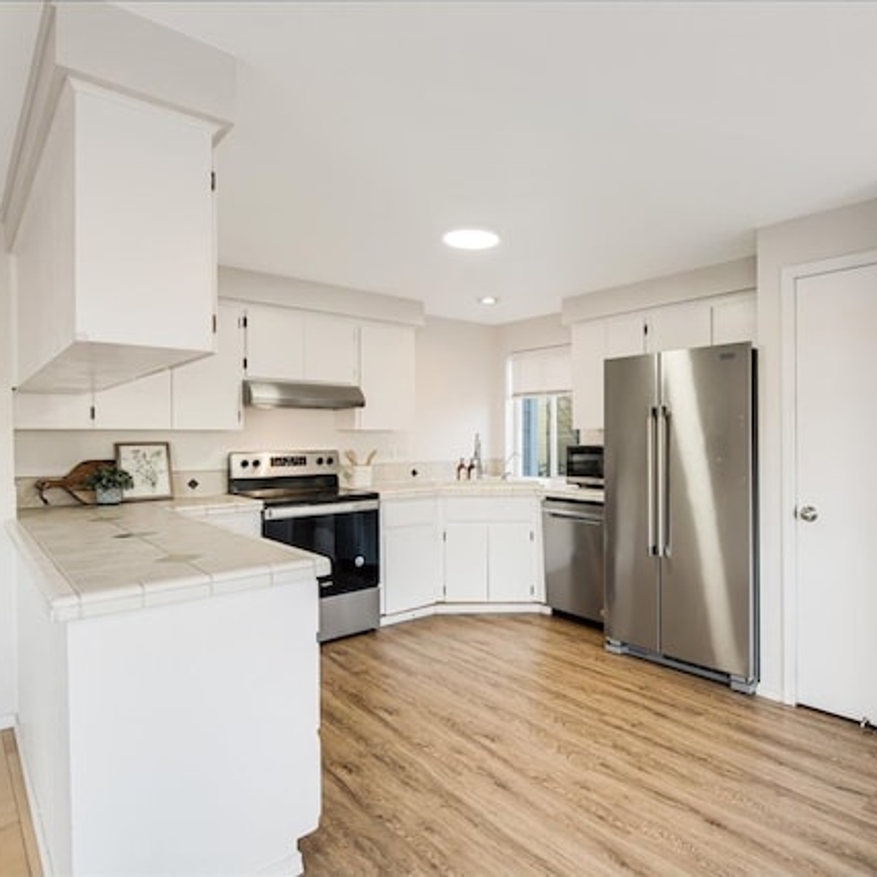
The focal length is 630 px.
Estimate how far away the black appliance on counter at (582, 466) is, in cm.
463.3
